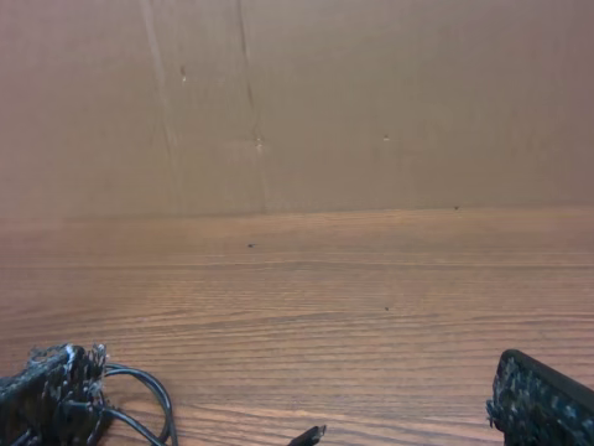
1. What's the spatial distance between the surface at (50, 139) and the surface at (224, 30)?
35.6 centimeters
2. Which is closer to where the photo was taken from, the surface at (224, 30) or the surface at (555, 335)?
the surface at (555, 335)
3. Could you estimate how far the surface at (50, 139) is from the camera?
67.2 centimeters
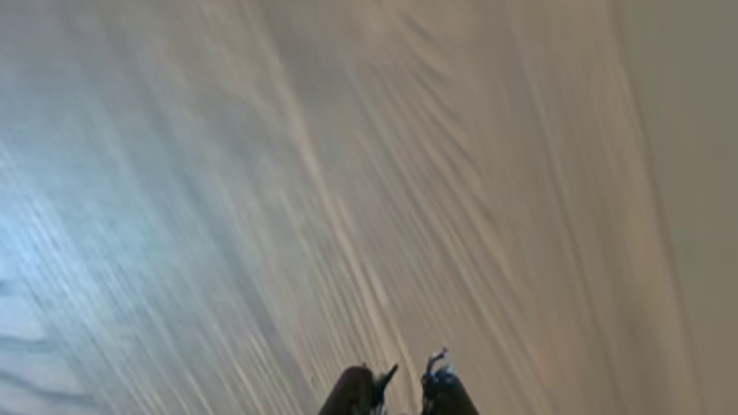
4. What's the spatial distance between the surface at (172, 102) and the surface at (445, 272)?
22.3 centimeters
5. Which is closer to where the photo was taken from, the surface at (445, 272) or the surface at (134, 39)?
the surface at (134, 39)
6. Could you estimate how far the surface at (172, 102) is from the camera?
31.3 centimeters
